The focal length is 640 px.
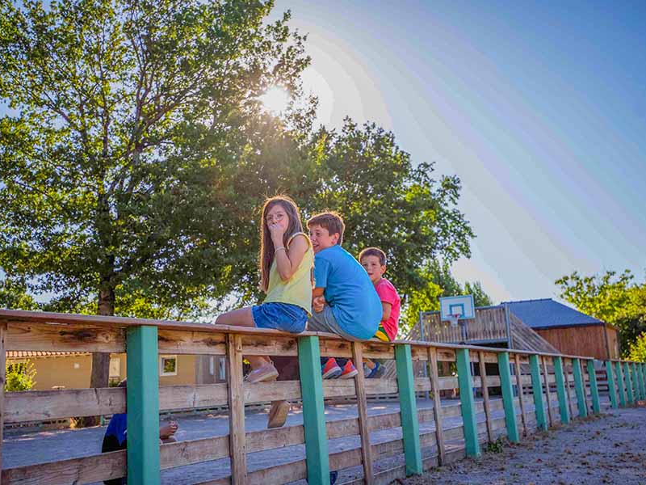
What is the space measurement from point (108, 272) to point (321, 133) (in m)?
12.4

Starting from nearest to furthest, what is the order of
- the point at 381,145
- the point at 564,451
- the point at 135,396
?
the point at 135,396
the point at 564,451
the point at 381,145

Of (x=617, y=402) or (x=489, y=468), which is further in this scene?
(x=617, y=402)

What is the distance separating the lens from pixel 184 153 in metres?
20.7

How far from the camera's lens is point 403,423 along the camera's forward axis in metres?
5.80

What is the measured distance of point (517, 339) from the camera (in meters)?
27.4

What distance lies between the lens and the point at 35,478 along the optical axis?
2752mm

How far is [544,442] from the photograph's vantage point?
27.2 feet

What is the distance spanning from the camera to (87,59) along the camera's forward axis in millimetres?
21654

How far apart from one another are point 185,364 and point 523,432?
27.9 metres

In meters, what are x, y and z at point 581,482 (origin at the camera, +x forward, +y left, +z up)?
(5.28, -2.11, -1.95)

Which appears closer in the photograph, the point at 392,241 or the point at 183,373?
the point at 392,241

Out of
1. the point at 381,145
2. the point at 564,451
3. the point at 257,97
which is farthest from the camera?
the point at 381,145

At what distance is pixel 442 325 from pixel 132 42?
17101 millimetres

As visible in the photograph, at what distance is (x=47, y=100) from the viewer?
21.2 m

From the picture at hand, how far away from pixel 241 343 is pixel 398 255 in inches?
837

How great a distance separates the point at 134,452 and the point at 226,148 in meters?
18.2

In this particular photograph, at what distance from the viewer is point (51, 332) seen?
2.97m

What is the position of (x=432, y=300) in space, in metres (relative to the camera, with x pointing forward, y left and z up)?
(53.59, -9.09, -4.80)

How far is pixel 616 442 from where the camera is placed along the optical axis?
8.28 metres

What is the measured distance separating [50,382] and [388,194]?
19.9 m

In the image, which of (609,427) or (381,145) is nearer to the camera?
(609,427)

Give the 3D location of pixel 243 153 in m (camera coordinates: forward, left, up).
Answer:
(20.91, 2.59, 2.88)
